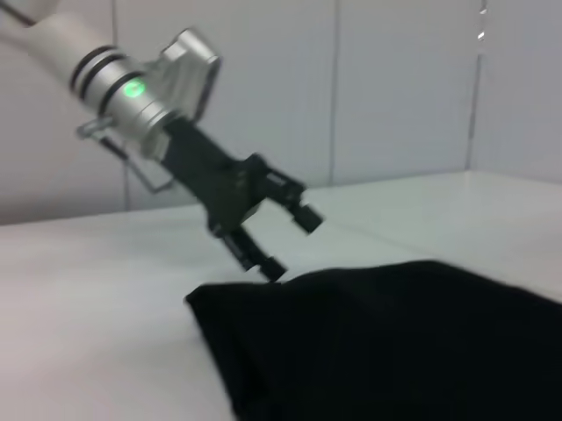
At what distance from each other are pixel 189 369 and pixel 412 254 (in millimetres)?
348

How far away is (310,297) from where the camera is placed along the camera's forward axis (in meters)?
0.486

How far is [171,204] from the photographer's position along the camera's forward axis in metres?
0.903

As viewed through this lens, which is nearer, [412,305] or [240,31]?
[412,305]

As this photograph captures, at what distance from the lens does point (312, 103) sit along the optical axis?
101.0 cm

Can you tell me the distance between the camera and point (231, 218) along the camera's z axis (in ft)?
1.486

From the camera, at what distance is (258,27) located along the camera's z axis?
3.008ft

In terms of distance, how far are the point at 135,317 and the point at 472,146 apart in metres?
1.016

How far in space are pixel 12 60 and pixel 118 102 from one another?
361 millimetres

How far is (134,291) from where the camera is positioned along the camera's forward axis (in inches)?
20.28

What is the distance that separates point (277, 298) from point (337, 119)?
63.6cm

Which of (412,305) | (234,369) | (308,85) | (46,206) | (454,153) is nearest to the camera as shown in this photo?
(234,369)

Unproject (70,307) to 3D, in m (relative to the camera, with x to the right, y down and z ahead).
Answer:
(-0.191, 0.085, 0.474)

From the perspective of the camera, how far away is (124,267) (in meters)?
0.582

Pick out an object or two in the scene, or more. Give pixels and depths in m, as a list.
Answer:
- shirt [395,342]: 0.401 m

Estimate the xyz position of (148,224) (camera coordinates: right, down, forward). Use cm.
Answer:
(-20.0, 1.8, 77.4)

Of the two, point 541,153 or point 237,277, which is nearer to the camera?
point 237,277

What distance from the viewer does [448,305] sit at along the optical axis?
0.479 m
